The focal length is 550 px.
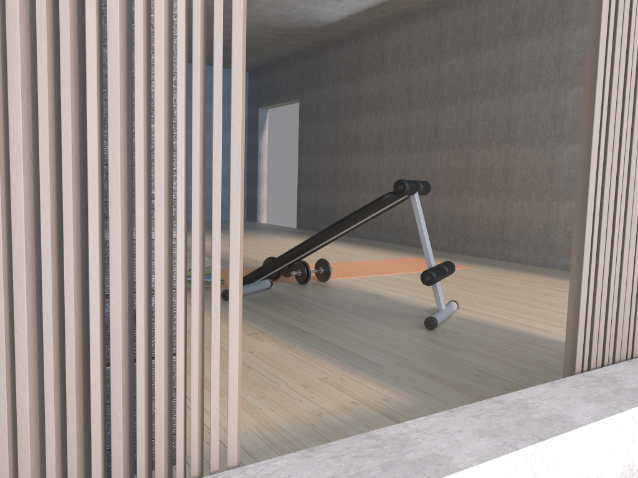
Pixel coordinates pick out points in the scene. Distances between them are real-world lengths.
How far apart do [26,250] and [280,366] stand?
1548 mm

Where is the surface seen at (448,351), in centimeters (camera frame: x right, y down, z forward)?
(57, 49, 241)

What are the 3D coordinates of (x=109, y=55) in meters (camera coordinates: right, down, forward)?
(-0.28, -0.24, 0.73)

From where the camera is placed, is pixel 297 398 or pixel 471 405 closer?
pixel 471 405

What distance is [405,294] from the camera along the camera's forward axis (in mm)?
3660

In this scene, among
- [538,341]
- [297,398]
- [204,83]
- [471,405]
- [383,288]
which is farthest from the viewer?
[383,288]

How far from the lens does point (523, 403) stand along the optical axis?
45.8 inches

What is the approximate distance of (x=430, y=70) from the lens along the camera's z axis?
20.7 feet

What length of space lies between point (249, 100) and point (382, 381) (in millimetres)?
8930

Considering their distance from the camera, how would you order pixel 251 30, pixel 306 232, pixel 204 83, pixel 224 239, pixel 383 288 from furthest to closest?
1. pixel 306 232
2. pixel 251 30
3. pixel 224 239
4. pixel 383 288
5. pixel 204 83

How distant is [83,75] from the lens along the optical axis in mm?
754

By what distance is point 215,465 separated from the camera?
873 millimetres

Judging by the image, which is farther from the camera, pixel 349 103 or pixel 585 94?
pixel 349 103

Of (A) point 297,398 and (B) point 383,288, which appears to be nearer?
(A) point 297,398

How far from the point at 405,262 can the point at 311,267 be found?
1.03m

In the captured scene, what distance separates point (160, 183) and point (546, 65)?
508 centimetres

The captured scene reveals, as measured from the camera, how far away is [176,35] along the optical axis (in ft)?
4.20

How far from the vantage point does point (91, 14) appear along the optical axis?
71 cm

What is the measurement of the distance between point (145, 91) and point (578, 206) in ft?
3.64

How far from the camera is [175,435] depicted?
54.1 inches

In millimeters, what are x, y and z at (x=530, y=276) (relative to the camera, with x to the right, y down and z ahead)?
(1763, 309, 4605)

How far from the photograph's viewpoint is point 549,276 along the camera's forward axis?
4.60 metres

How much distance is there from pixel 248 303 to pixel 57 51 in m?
2.62
